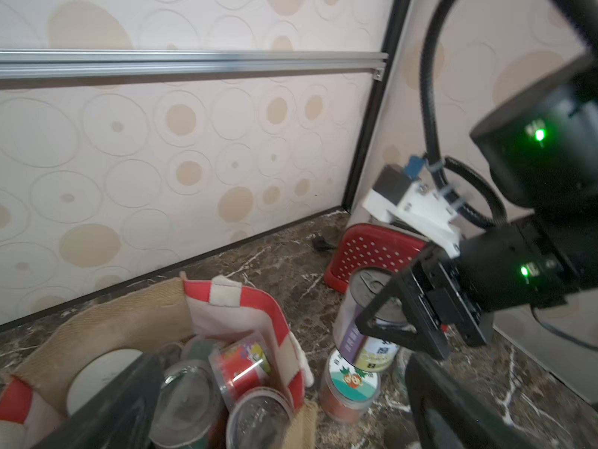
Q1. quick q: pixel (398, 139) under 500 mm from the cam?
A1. No.

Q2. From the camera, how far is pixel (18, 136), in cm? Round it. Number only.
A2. 36

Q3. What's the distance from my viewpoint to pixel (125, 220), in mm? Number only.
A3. 526

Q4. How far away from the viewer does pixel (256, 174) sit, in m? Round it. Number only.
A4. 0.67

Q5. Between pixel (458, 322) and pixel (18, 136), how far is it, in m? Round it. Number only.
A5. 0.61

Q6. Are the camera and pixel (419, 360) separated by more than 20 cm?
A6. No.

